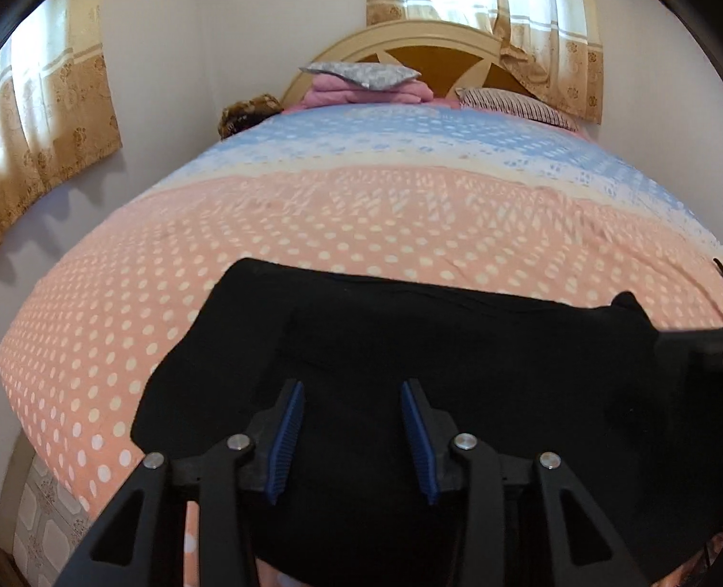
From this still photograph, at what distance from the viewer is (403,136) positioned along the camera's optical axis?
1.637 ft

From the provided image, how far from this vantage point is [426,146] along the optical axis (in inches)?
17.30

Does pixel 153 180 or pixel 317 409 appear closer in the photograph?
pixel 317 409

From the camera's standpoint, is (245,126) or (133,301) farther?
(245,126)

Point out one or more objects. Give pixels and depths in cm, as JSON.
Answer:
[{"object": "black pants", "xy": [455, 344], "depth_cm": 13.3}]

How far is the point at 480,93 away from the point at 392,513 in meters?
1.724

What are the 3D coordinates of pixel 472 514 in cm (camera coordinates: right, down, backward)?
(2.4, 4.5, -4.5)

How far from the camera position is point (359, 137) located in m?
0.509

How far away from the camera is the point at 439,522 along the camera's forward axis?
7.6 cm

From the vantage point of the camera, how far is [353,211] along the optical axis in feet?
0.888

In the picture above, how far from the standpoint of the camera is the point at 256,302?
0.149 metres

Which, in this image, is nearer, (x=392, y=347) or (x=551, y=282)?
(x=392, y=347)

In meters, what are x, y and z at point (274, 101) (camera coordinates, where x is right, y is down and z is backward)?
(-0.484, -1.118, -1.376)

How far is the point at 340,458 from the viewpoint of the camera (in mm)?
94

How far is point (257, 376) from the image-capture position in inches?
4.65

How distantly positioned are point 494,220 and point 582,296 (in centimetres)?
11.6

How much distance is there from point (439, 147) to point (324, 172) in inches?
8.28

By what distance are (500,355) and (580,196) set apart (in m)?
0.366
